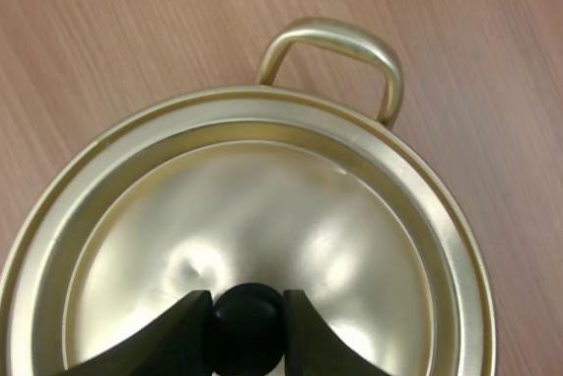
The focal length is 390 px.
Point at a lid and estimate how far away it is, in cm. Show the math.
Position in the image: (225, 188)
Endpoints: (44, 195), (473, 235)
Size in the image = sqrt((473 - 44)^2 + (235 - 195)^2) = 431 px
Actual size ≈ 16.0 cm
Depth = focal length * actual size / size in the image = 390 * 16.0 / 431 = 14.5 cm
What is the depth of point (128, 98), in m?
0.214
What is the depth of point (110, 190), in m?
0.145
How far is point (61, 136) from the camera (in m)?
0.212
